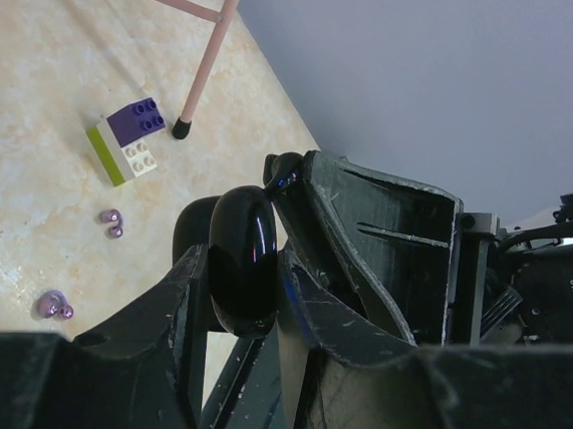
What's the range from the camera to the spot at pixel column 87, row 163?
About 41.8 cm.
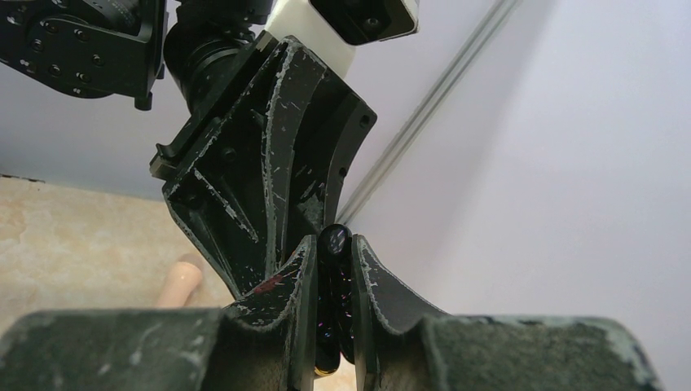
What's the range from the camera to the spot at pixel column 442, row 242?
About 74.3 cm.
